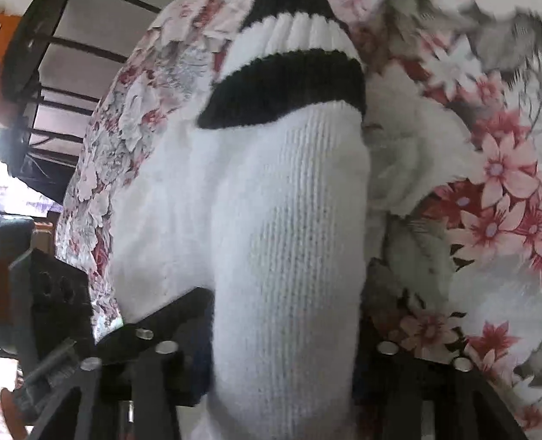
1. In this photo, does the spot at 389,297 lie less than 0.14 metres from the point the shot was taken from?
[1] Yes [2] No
1
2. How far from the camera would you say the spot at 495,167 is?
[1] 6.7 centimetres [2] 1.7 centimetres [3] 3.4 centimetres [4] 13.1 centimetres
1
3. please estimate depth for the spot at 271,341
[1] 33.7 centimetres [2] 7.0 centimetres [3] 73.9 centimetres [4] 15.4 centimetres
2
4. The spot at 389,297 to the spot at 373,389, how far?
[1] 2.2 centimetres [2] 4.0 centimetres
2
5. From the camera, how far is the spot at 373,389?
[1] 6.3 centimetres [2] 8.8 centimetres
1
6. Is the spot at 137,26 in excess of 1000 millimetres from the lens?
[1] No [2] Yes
1
